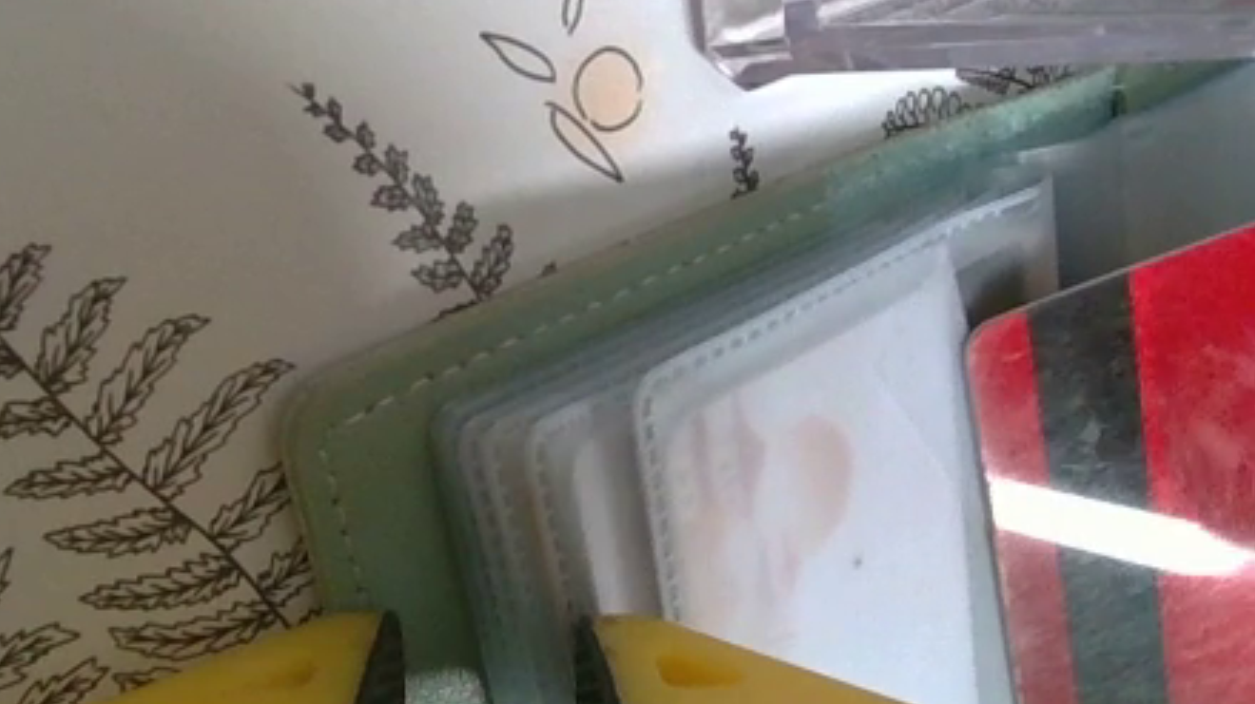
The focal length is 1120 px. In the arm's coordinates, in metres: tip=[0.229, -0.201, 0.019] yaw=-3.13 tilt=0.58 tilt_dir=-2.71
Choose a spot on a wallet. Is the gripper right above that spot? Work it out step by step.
Wallet: at (523, 468)
Where the gripper would land: (487, 664)
Offset right in the picture ≈ 0.002 m
Offset up in the picture ≈ 0.018 m
Picture right, in the arm's axes = (cos(yaw), sin(yaw)) = (cos(-3.13), sin(-3.13)) = (-1.000, -0.012)
Picture up, in the arm's axes = (-sin(yaw), cos(yaw)) = (0.012, -1.000)
Move = offset right × picture right + offset up × picture up = 0.002 × (-1.000, -0.012) + 0.018 × (0.012, -1.000) = (-0.002, -0.018) m
Goal = tip + move = (0.229, -0.201) + (-0.002, -0.018) = (0.227, -0.219) m
Length of the move = √((-0.002)² + (-0.018)²) = 0.018 m
Lined up (within 0.02 m)? 0.018 < 0.02, so yes
